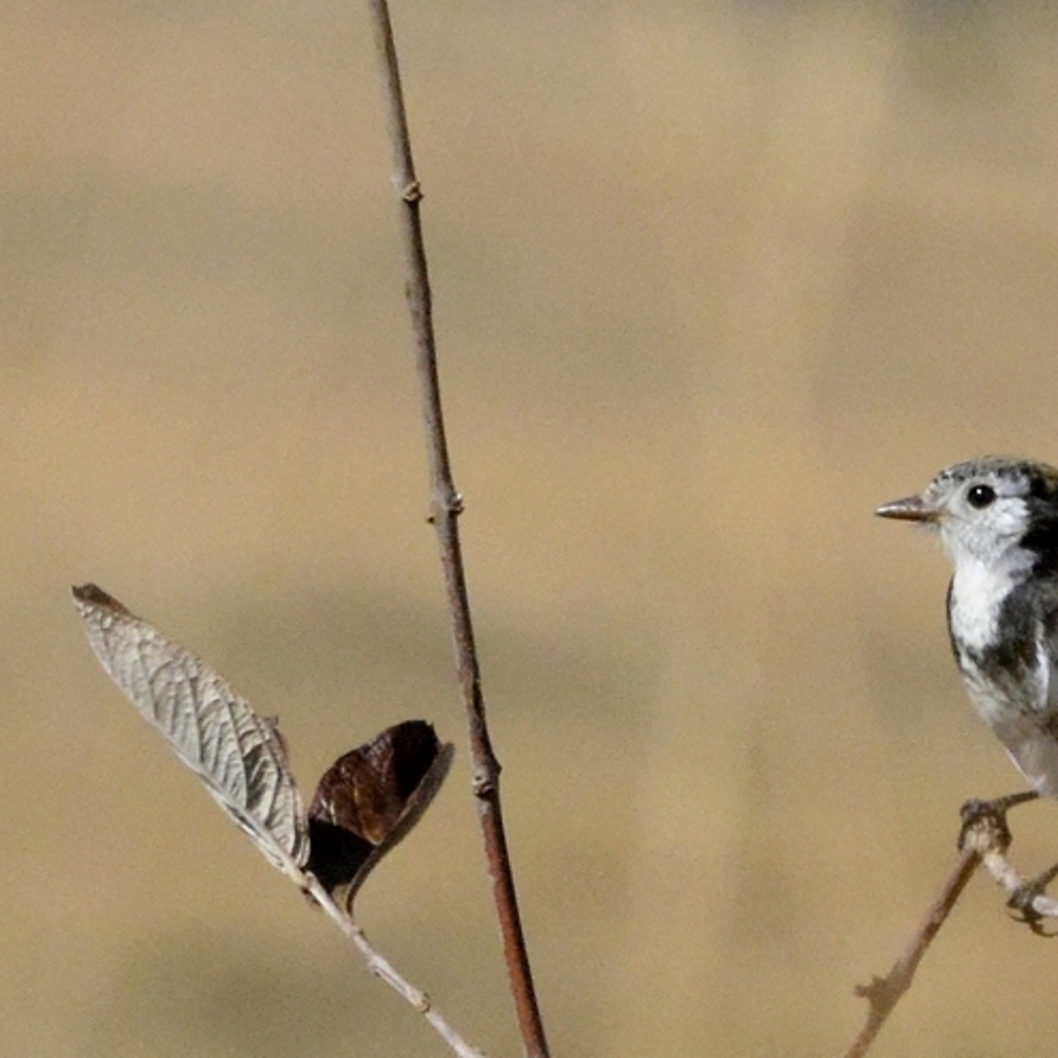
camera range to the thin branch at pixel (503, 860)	83.3 centimetres
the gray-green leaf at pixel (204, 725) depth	86.4 centimetres
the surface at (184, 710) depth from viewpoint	86.2 centimetres
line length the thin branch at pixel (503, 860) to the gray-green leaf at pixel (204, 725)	8.9 centimetres
